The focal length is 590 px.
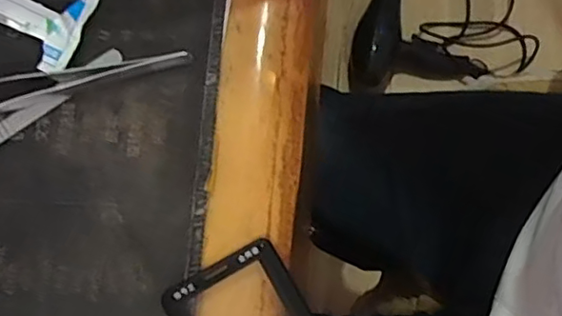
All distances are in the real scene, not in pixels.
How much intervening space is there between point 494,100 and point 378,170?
13.2 centimetres

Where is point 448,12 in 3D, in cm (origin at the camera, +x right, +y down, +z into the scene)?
(31.7, -27.5, 111.1)

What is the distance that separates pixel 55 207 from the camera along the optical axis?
289mm

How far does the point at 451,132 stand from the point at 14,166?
15.22 inches

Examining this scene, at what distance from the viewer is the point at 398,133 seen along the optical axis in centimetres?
55.9

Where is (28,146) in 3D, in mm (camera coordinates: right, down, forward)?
(-121, -5, 299)

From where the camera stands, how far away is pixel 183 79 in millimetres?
298

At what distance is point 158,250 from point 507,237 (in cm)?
35.6

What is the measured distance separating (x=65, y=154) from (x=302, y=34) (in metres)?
0.131

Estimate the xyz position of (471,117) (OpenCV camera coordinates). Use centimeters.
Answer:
(18.1, -3.9, 55.4)

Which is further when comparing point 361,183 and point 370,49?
point 370,49

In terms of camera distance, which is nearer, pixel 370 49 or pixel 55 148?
pixel 55 148

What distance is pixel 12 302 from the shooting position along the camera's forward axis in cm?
27.8

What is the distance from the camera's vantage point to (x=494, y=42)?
1.095 metres

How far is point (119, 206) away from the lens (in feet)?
0.937

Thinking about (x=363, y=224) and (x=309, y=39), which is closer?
(x=309, y=39)

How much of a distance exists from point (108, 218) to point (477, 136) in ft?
1.237

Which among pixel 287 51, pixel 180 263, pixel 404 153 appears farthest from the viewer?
pixel 404 153

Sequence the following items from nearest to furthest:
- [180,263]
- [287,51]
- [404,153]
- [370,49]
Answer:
[180,263]
[287,51]
[404,153]
[370,49]

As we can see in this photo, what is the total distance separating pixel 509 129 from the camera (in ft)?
1.777

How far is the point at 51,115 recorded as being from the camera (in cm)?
30.2

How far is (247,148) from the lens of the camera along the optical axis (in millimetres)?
290

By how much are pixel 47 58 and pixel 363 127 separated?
31.9 centimetres
